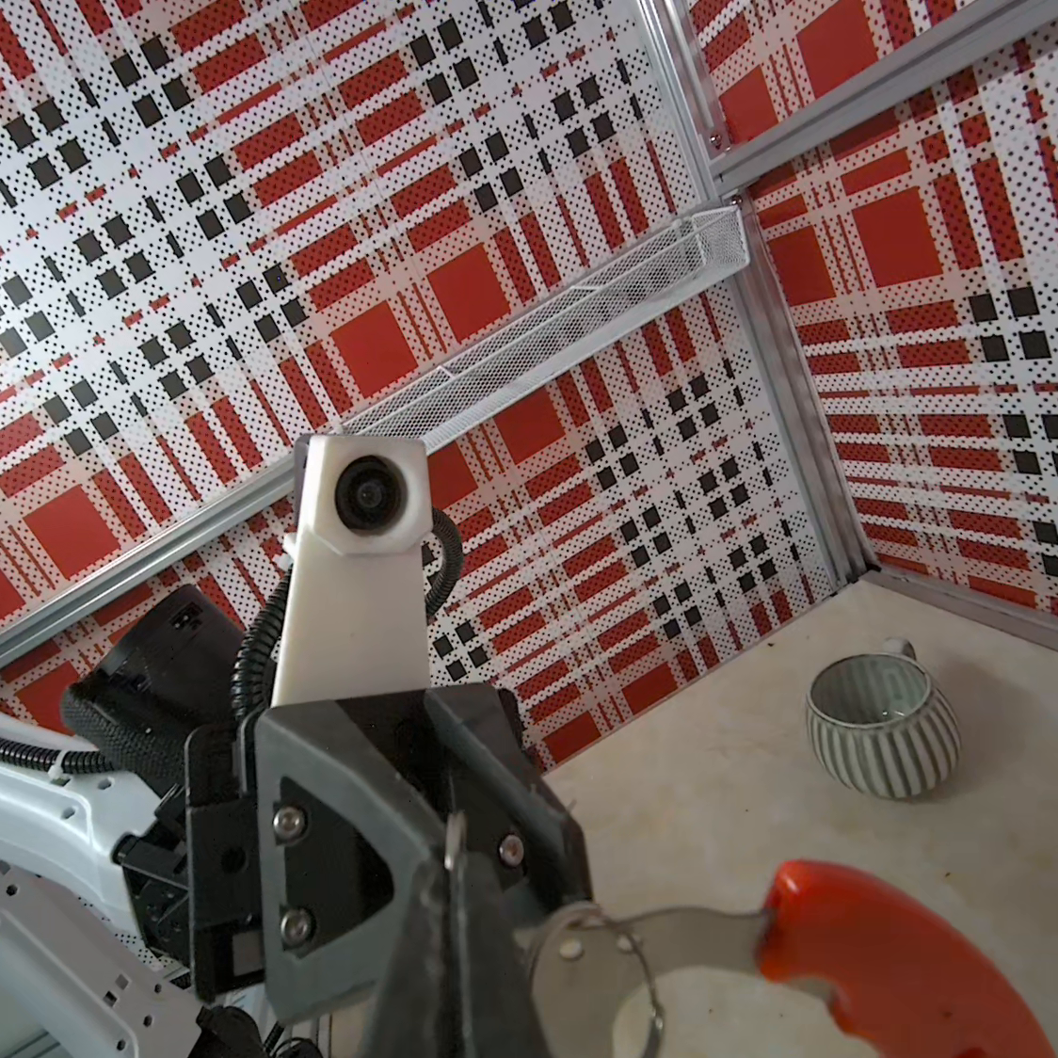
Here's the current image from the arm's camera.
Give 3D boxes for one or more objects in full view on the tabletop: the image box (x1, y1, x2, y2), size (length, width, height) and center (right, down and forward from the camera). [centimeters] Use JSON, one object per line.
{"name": "ribbed ceramic mug", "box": [807, 639, 961, 798], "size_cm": [9.4, 8.6, 7.9], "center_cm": [27.8, 15.6, 54.4]}

